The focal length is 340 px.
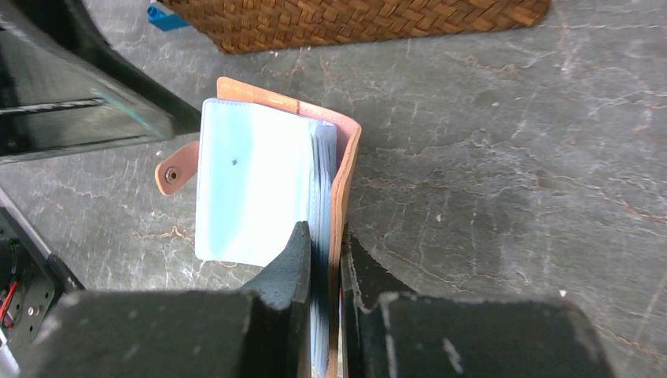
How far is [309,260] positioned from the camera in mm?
100

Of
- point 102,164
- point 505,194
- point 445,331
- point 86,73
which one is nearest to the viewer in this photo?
point 445,331

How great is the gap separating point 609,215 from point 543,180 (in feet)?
0.109

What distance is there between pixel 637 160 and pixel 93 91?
27.5 cm

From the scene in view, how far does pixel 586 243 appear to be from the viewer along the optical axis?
17.1 cm

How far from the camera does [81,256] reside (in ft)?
1.175

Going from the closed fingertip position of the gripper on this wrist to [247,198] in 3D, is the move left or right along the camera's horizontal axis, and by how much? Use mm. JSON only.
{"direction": "left", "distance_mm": 45}

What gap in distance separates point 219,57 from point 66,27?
0.127 m

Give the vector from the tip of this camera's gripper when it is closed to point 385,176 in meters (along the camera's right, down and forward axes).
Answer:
(0.037, -0.026, 0.074)

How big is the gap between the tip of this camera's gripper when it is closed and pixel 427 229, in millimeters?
83

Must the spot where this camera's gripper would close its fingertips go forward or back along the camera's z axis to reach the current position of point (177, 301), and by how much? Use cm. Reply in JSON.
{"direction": "back", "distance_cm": 11.6}

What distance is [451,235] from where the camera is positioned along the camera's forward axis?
0.200 m

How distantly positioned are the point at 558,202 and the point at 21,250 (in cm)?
52.7

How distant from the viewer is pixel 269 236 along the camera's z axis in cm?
18.5

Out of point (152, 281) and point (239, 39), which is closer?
point (239, 39)

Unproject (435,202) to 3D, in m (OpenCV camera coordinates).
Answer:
(0.063, 0.008, 0.207)

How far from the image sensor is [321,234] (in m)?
0.116

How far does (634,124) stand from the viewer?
171 millimetres

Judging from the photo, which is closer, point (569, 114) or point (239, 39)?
point (569, 114)

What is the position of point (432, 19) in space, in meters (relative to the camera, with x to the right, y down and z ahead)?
(0.062, -0.104, 0.205)

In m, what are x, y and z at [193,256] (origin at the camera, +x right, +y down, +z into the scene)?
(-0.117, 0.056, 0.287)

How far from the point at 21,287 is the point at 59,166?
0.142 metres

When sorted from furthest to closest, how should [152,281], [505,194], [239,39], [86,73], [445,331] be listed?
[152,281] > [239,39] > [505,194] > [86,73] > [445,331]

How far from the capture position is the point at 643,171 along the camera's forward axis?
0.546ft

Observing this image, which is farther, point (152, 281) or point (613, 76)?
point (152, 281)

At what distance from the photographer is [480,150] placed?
20.1 cm

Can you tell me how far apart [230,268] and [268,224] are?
0.105m
